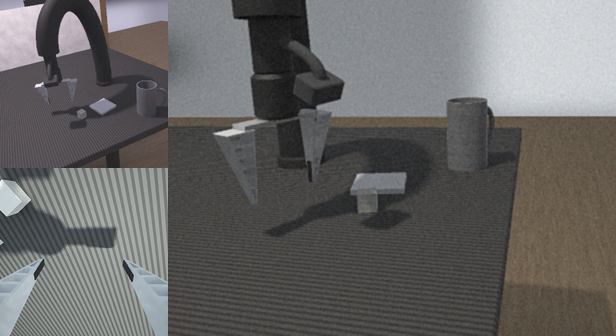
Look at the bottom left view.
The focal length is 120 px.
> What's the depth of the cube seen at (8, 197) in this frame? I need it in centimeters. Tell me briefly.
The cube seen at (8, 197) is at a depth of 12.5 centimeters.
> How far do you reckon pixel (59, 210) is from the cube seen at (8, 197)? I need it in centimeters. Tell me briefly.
The actual distance between pixel (59, 210) and the cube seen at (8, 197) is close to 5.7 centimeters.
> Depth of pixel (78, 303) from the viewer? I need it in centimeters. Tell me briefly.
Relative to the camera, pixel (78, 303) sits at a depth of 22.9 centimeters.
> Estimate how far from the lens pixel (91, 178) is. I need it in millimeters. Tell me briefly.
In this image, the depth of pixel (91, 178) is roughly 140 millimeters.
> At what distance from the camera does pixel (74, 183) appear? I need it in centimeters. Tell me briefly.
In camera coordinates, pixel (74, 183) has a depth of 14.2 centimeters.
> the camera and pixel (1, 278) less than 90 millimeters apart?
no
